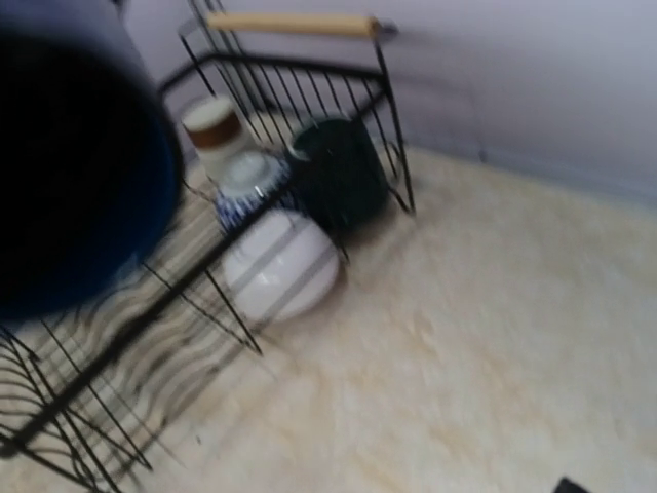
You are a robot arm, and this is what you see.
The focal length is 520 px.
estimated width of the dark mug seen at (343,195) = 8.2 cm.
the dark mug seen at (343,195) depth estimate = 49.5 cm.
